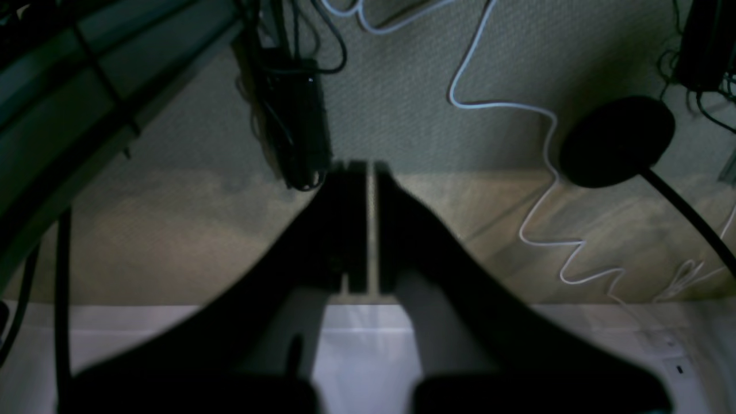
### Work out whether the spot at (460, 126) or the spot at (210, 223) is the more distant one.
the spot at (210, 223)

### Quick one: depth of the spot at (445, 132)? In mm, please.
272 mm

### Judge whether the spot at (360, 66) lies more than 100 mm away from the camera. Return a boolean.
true

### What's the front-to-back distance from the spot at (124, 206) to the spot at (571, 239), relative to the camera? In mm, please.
74 mm

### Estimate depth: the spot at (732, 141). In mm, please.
292 mm

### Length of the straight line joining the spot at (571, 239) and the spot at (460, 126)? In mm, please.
213 mm

